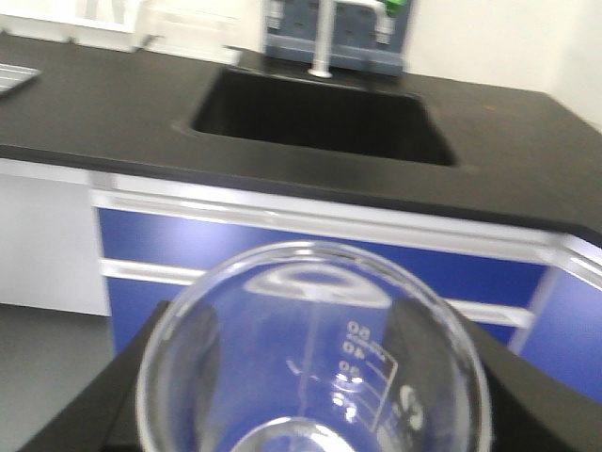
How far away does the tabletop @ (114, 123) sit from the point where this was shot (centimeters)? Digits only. 81.9
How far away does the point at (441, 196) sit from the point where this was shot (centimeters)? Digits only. 76.5
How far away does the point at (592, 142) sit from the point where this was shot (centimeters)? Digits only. 103.8
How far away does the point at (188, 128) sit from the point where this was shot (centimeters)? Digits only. 84.4
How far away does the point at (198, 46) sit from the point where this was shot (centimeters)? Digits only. 121.9
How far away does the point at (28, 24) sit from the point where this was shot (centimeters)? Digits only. 111.7
